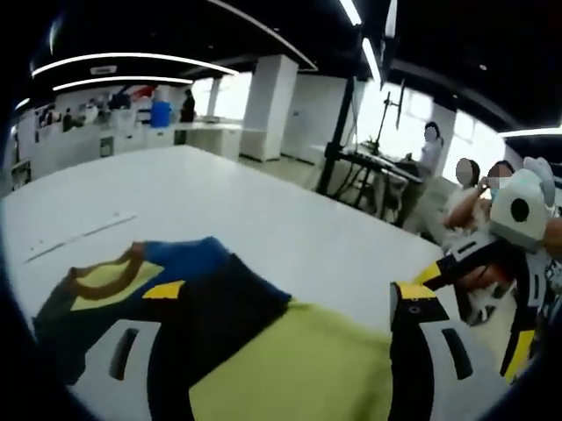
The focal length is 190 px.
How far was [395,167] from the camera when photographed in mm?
522

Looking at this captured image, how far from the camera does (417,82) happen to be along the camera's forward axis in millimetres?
2650

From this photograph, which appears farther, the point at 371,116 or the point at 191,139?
the point at 371,116

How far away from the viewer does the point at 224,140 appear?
8.598 feet

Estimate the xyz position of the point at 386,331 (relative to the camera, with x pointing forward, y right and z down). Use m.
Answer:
(0.161, 0.117, 0.148)

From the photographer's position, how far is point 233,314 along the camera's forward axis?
153 millimetres

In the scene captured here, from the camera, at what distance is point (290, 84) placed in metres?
3.612

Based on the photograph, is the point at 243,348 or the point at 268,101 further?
the point at 268,101

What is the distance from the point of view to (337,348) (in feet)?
0.463

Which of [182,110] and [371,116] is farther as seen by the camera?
[371,116]

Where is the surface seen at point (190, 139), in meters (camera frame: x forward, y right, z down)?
(2.880, -1.762, -1.217)

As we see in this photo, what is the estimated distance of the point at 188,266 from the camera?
19.5 centimetres

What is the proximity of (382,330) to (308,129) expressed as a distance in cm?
454.9

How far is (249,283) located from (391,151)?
4.246 meters

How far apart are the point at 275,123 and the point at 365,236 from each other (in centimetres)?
394.9

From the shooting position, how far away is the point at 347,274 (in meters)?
0.252

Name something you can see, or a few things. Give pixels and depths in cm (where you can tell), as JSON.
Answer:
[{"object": "white table", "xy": [228, 210], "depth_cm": 34.7}, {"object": "garment", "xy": [291, 368]}]

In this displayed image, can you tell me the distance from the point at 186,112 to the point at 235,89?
1.747 meters
